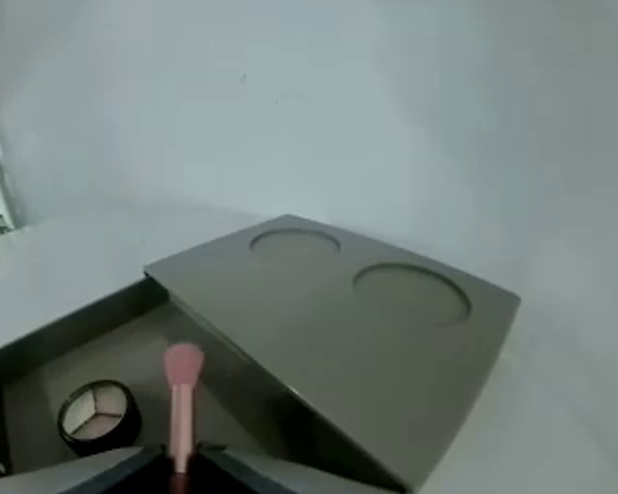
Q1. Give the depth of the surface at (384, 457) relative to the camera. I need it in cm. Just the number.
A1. 10.4

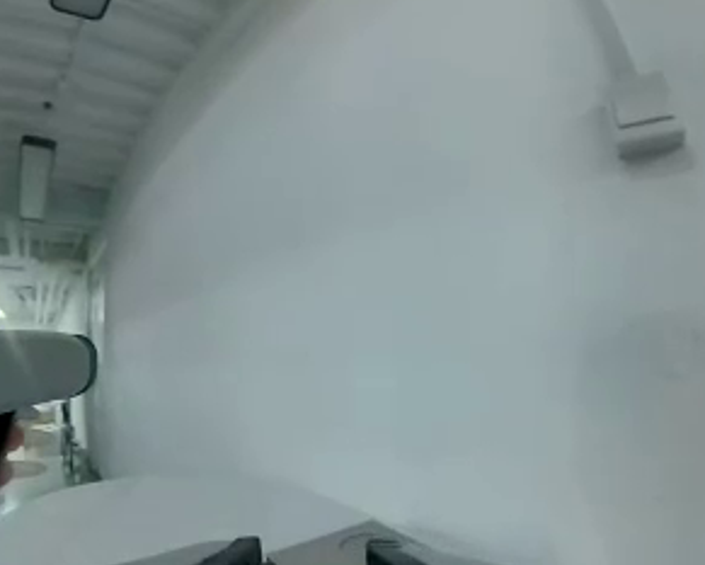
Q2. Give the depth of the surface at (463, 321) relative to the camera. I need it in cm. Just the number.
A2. 56.0

